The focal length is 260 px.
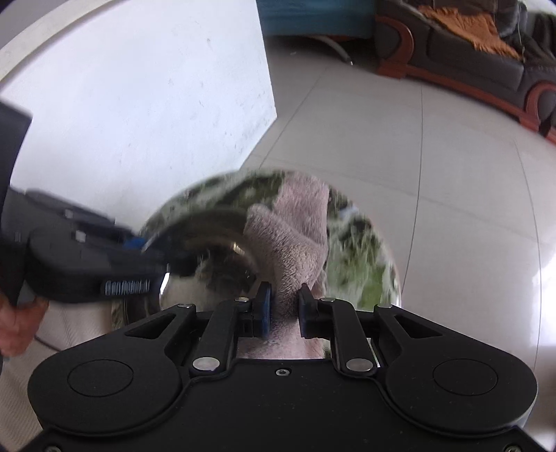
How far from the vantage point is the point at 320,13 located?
1.249 meters

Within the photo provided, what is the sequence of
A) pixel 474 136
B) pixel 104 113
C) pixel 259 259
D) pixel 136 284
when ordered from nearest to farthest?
pixel 136 284
pixel 259 259
pixel 104 113
pixel 474 136

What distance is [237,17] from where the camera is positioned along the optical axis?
0.667 meters

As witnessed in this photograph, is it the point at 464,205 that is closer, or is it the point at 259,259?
the point at 259,259

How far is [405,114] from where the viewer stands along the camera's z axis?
3.745ft

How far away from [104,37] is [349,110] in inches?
44.37

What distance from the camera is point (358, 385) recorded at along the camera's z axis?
0.050 metres

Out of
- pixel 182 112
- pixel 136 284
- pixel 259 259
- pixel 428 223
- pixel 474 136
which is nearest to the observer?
pixel 136 284

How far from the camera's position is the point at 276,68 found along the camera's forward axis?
1.513 m

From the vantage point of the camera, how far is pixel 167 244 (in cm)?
18.2

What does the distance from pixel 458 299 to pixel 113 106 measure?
108.3cm

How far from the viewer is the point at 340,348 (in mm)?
65

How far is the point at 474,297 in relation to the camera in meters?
0.658

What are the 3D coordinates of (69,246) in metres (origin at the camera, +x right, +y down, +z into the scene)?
(-0.114, 0.011, 0.104)

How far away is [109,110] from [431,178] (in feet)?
3.601

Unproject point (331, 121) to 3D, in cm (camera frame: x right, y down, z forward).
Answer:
(23.5, -49.5, 114.7)

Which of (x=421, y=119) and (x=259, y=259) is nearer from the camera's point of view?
(x=259, y=259)

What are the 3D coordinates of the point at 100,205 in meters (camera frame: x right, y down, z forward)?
(-0.420, -0.047, 0.492)

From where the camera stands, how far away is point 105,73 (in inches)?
15.02

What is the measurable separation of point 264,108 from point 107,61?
2.517ft

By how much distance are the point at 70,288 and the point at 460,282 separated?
926mm

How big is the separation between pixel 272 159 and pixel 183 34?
2.051 feet
